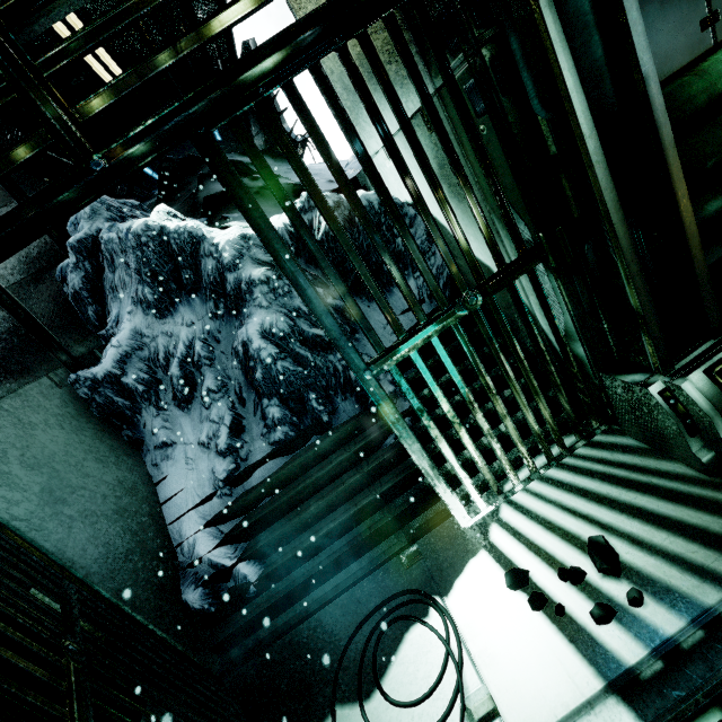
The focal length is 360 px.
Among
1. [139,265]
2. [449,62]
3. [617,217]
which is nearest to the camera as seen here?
[617,217]

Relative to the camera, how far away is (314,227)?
3326 mm

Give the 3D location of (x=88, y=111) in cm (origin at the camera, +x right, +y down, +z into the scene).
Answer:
(-116, -107, 154)

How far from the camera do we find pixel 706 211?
2.36m

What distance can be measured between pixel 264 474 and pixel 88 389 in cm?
183

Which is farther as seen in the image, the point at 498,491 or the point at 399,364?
the point at 399,364

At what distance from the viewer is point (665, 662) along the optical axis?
1616 millimetres

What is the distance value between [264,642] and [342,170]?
3.37 m

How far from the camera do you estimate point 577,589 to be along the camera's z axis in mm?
2018

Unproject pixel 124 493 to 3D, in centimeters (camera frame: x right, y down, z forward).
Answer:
(-204, 115, 312)

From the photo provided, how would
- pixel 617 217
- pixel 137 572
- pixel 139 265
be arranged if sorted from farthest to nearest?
pixel 139 265
pixel 137 572
pixel 617 217

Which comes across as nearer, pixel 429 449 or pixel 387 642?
pixel 387 642

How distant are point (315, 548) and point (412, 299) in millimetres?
2249

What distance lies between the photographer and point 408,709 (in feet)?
6.56

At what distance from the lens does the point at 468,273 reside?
131 inches

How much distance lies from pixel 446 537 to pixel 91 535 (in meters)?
2.60

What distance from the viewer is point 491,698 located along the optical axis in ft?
6.05

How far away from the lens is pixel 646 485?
7.39ft

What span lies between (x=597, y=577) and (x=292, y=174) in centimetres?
807

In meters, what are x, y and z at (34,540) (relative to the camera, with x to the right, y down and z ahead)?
(-2.03, 1.12, 2.25)

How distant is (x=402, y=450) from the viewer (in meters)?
3.13

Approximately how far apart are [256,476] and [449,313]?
235 cm

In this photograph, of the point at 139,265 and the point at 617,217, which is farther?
the point at 139,265
